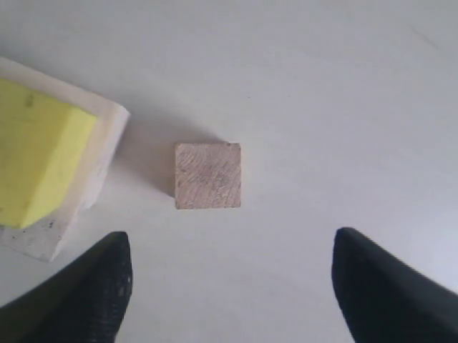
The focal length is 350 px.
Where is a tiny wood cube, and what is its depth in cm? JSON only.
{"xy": [207, 168], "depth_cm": 26.2}
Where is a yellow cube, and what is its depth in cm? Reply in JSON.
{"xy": [45, 131], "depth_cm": 15.9}
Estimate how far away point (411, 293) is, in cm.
7.8
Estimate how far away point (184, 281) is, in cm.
31.2
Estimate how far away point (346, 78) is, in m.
0.333
